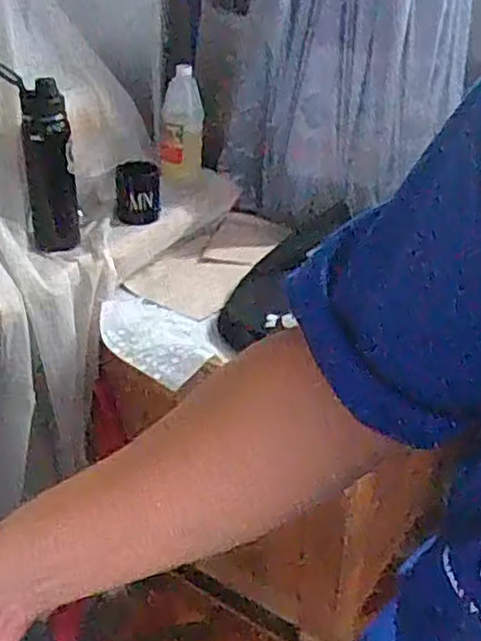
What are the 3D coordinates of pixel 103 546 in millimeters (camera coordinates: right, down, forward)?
(-76, 126, 380)

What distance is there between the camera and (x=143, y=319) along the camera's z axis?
1.31m

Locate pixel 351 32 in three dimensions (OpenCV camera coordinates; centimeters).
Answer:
(22.4, -58.0, 141.0)

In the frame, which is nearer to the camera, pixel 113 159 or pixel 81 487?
pixel 81 487

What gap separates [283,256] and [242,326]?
0.22 metres

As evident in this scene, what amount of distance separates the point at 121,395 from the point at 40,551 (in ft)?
3.21

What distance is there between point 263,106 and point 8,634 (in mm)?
1402

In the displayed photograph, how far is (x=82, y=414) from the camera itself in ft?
4.26

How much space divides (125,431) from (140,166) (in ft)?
1.79

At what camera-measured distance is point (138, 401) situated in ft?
4.51

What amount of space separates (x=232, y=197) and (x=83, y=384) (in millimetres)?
610

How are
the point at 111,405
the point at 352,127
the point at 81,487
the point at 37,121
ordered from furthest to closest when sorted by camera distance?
the point at 352,127
the point at 111,405
the point at 37,121
the point at 81,487

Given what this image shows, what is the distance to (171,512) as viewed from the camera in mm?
386

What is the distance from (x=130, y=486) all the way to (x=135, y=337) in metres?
0.87

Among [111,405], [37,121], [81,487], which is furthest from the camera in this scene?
[111,405]

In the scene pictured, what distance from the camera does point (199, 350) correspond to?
123.1 cm

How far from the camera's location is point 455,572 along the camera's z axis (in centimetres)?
29.5

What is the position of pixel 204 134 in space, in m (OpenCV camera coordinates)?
(-0.085, -0.436, 1.626)

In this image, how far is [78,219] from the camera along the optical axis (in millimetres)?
1331

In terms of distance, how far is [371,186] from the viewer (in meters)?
1.52

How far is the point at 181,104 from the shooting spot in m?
1.53

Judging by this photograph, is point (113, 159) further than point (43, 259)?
Yes
